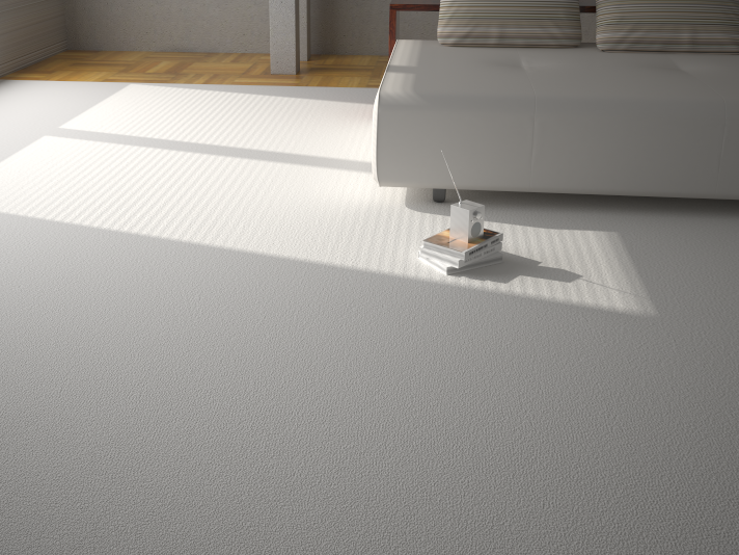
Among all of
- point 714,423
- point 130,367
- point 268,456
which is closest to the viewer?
point 268,456

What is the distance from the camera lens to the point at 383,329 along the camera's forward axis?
3007 millimetres

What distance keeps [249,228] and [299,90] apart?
2.80 meters

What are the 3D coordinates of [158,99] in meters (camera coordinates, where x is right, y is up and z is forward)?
(-1.45, 1.21, 6.13)

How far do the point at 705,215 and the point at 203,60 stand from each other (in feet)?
15.5

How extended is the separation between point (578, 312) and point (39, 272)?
1.95 metres

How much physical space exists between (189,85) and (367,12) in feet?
6.26

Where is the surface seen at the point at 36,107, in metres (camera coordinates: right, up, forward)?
(-2.20, 1.11, 5.87)

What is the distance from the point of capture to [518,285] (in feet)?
11.0

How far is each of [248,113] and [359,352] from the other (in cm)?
325

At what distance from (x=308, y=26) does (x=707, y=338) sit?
526 centimetres

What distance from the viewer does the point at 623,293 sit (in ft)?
10.8

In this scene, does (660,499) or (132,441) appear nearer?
(660,499)

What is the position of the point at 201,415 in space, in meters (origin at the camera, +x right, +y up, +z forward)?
(-0.46, -0.37, 2.52)

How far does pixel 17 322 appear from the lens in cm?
300

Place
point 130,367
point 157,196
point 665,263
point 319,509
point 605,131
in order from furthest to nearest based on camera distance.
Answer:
point 157,196
point 605,131
point 665,263
point 130,367
point 319,509

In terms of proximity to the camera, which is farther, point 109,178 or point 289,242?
point 109,178

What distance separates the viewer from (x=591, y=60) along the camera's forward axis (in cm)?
467

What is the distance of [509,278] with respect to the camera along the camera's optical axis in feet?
11.2

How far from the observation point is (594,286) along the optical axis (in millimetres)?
3355

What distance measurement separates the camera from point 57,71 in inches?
278

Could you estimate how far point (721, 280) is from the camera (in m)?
3.42

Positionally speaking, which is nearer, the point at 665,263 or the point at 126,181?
the point at 665,263
